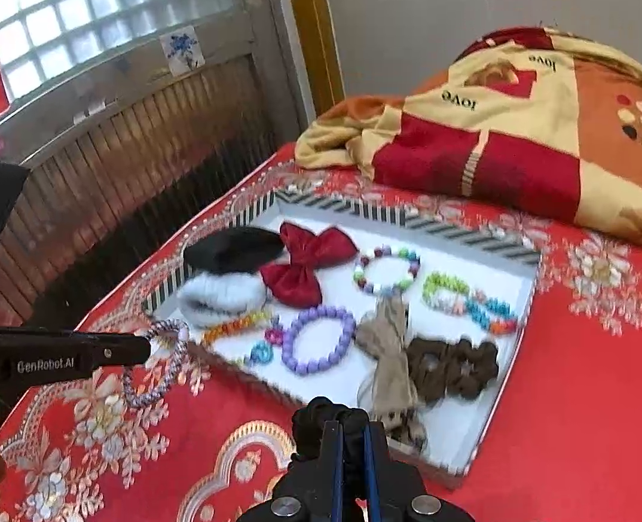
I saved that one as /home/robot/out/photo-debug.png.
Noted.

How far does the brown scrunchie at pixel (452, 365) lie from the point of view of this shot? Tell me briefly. The camera is 9.7 in from the brown scrunchie at pixel (452, 365).
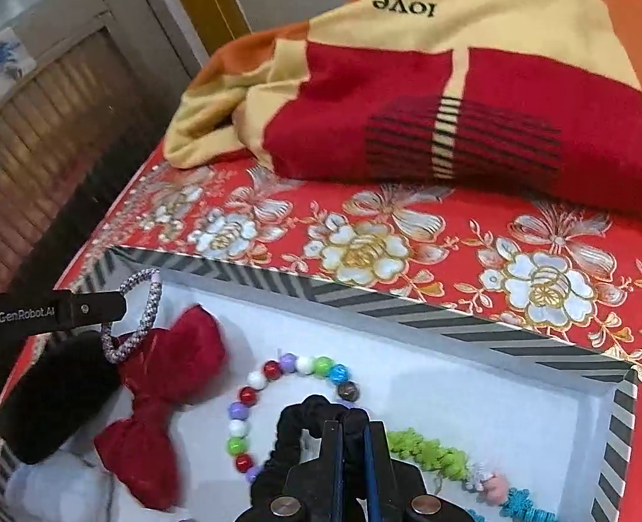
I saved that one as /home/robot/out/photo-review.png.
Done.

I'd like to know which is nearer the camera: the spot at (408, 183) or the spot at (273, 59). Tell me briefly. The spot at (408, 183), by the look of it.
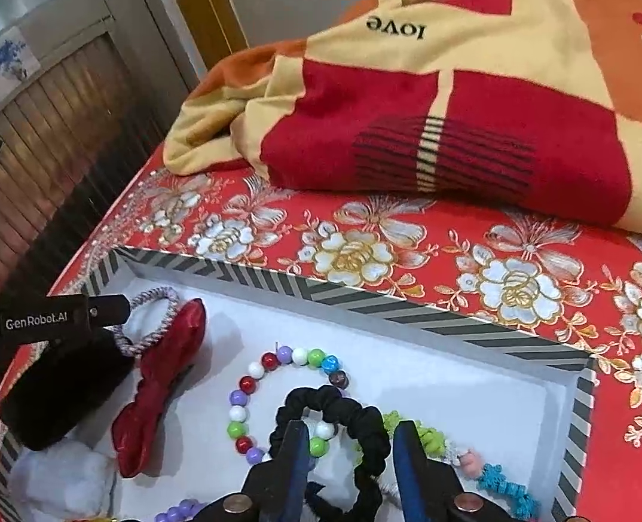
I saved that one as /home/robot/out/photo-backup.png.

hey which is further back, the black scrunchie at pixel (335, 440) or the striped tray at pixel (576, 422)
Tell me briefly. The black scrunchie is further.
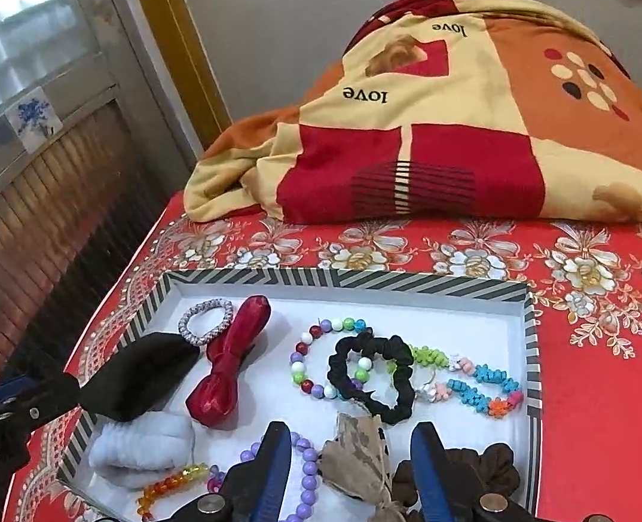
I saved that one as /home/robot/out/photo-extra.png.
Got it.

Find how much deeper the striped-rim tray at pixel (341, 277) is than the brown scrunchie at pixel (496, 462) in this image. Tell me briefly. The striped-rim tray at pixel (341, 277) is 5.1 in farther back.
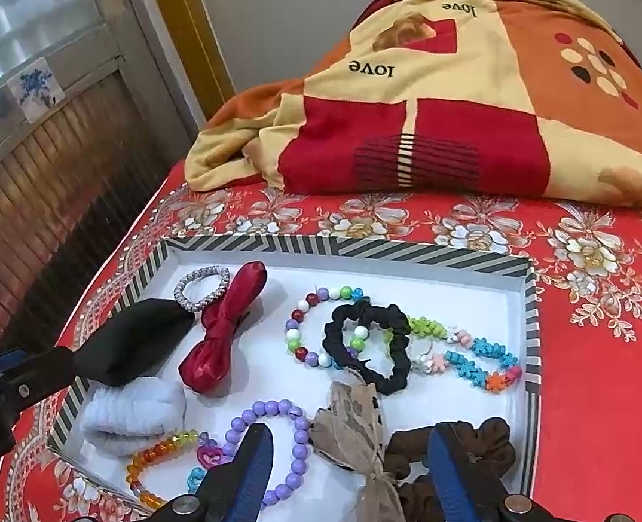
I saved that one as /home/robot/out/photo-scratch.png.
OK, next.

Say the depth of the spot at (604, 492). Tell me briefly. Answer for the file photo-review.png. Estimated at 3.3 in.
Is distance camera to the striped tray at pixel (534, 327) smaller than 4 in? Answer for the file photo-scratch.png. No.
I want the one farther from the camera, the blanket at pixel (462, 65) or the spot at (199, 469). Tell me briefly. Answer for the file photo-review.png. The blanket at pixel (462, 65) is the more distant one.
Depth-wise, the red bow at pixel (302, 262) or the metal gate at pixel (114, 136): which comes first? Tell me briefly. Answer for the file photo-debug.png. Pretty sure it's the red bow.
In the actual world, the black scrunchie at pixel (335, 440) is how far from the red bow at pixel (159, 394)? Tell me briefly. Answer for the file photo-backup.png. It's about 4.1 in.
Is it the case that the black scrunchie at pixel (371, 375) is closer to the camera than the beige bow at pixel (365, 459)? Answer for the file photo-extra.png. No.
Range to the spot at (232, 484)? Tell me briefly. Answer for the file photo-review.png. Its depth is about 5.8 in.
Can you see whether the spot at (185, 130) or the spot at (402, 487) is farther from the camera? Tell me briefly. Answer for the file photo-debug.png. My answer is the spot at (185, 130).
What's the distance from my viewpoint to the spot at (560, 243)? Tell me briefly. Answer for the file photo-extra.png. The spot at (560, 243) sits about 12.0 in away.
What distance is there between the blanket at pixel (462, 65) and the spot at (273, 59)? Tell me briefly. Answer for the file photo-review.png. Best guess: 6.3 in.
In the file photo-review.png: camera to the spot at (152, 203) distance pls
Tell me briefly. Maybe 13.6 in.
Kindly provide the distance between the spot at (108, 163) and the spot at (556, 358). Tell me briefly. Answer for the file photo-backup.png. Roughly 23.7 in in a straight line.
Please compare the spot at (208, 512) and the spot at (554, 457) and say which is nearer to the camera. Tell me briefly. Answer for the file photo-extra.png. It's the spot at (208, 512).
